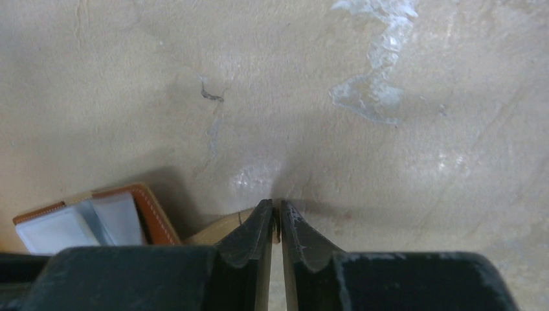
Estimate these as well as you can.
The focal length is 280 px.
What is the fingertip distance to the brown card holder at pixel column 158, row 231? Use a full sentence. Measured at the fingertips, my distance to the brown card holder is 6.9 cm.
